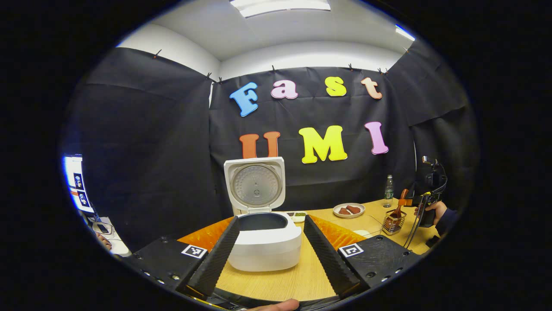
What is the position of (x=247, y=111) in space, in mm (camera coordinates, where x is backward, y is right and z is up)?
(-1043, -222, 429)

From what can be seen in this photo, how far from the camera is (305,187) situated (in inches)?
36.03

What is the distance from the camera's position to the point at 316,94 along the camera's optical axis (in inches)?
37.73

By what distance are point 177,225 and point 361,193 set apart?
128.6 cm

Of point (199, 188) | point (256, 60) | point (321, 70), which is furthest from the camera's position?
point (256, 60)

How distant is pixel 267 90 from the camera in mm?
1031

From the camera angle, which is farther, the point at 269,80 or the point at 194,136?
the point at 269,80

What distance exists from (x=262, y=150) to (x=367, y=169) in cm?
78.1

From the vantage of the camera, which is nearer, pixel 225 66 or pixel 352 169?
pixel 352 169

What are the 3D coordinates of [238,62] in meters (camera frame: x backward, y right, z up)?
(-1.569, -0.566, 1.660)

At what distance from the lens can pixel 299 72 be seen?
993 mm

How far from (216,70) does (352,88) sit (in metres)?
1.935

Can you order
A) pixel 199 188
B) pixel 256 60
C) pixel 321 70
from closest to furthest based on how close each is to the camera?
pixel 199 188 → pixel 321 70 → pixel 256 60

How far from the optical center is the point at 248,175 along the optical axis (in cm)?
50.0

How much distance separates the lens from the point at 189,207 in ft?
2.412

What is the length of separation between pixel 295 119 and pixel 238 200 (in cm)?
75.5

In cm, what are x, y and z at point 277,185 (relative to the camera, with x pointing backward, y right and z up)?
(-51.8, 1.1, -12.1)

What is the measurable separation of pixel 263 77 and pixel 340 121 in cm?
79.2

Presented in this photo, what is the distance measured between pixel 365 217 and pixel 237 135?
105.9 cm

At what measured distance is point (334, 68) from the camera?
92.5cm

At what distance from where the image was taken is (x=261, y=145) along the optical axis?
3.266 feet

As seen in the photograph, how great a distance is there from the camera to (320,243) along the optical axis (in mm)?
88

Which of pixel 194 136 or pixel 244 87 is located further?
pixel 244 87
